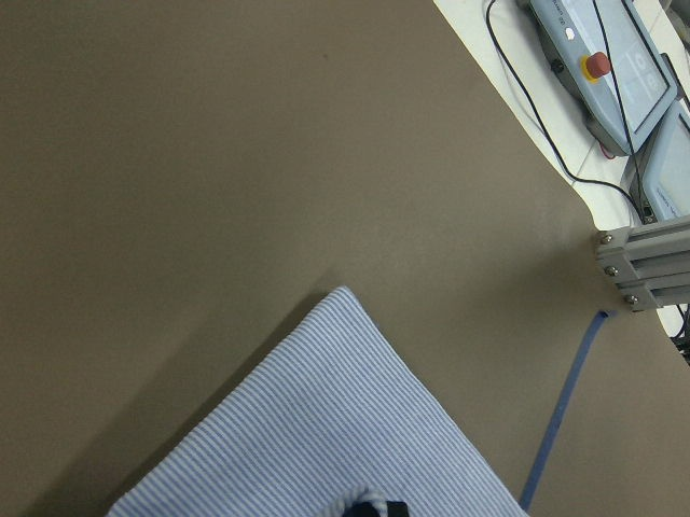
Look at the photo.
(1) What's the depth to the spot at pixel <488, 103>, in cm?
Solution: Approximately 37.3 centimeters.
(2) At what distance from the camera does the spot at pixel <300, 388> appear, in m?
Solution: Approximately 0.239 meters.
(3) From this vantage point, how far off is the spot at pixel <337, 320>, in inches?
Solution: Approximately 10.2 inches.
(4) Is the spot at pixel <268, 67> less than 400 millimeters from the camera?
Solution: Yes.
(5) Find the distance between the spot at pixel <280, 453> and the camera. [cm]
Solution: Approximately 22.7 centimeters.
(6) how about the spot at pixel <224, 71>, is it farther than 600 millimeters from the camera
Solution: No.
